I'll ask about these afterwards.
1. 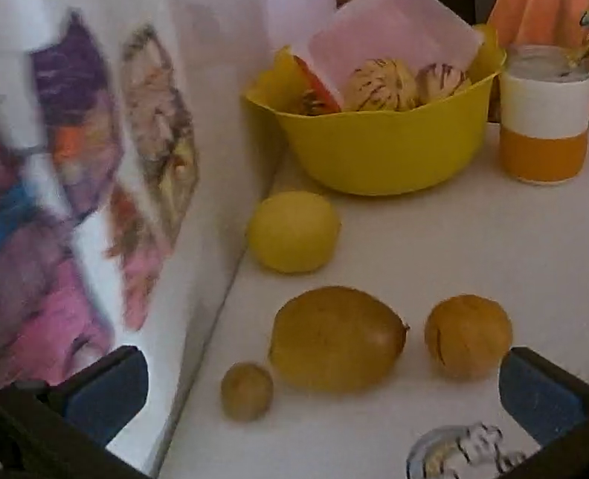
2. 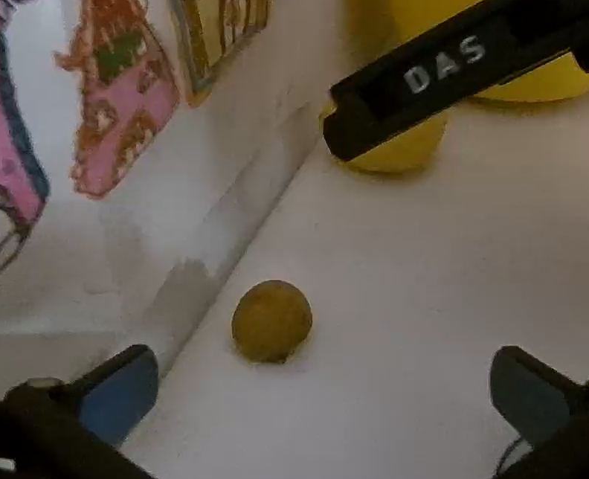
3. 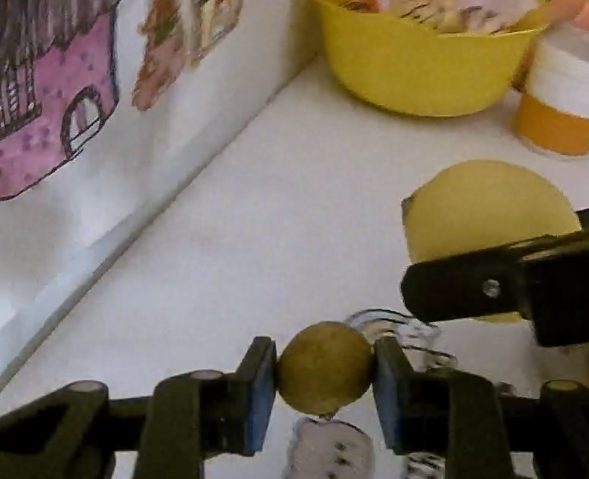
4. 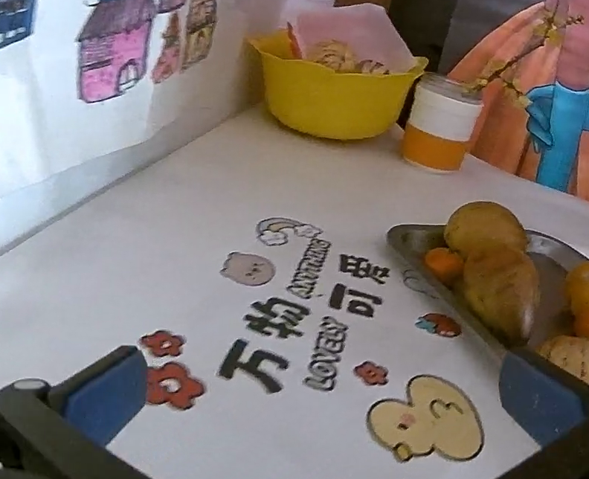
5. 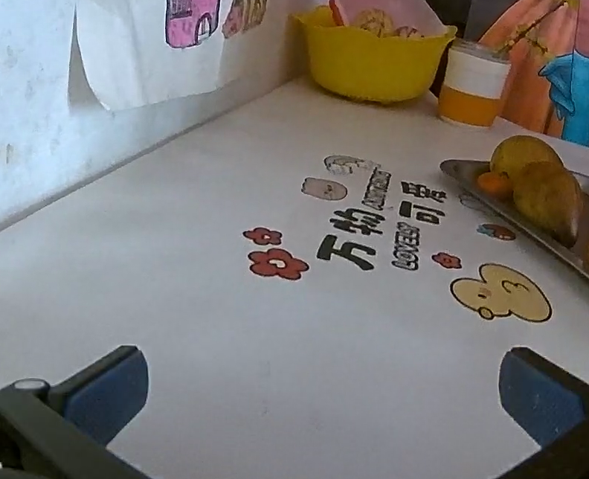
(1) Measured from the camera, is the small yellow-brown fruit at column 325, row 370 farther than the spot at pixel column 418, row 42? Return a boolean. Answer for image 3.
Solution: false
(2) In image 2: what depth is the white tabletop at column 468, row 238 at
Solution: 23.7 centimetres
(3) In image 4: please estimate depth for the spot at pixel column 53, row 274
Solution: 29.3 centimetres
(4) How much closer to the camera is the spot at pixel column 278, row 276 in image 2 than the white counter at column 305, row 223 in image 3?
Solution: 9.0 centimetres
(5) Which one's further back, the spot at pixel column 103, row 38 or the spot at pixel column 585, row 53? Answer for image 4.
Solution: the spot at pixel column 585, row 53
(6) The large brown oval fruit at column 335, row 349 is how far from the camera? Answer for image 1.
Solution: 25.7 centimetres
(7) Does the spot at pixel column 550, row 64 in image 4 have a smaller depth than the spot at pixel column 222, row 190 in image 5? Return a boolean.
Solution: false
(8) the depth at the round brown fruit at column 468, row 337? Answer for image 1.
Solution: 25.4 centimetres
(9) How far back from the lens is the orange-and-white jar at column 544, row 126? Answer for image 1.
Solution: 39.8 centimetres
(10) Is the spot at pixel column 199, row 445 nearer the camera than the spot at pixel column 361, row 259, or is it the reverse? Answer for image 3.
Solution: the spot at pixel column 199, row 445
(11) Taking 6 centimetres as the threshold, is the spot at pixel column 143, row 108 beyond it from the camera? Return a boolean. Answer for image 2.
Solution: true
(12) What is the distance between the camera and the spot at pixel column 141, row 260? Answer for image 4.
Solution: 33.0 centimetres
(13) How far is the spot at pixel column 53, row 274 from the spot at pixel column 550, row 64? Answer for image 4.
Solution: 88.9 centimetres
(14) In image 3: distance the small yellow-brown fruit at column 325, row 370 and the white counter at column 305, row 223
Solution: 19.0 centimetres
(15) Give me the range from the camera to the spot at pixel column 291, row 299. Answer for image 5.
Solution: 25.4 centimetres
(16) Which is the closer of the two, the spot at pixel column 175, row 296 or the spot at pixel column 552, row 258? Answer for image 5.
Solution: the spot at pixel column 175, row 296
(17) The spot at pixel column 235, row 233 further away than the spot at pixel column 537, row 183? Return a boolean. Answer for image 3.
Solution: true
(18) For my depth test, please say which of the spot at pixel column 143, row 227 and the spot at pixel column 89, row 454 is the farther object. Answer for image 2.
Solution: the spot at pixel column 143, row 227
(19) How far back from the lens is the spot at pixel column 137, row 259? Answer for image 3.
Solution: 27.2 centimetres
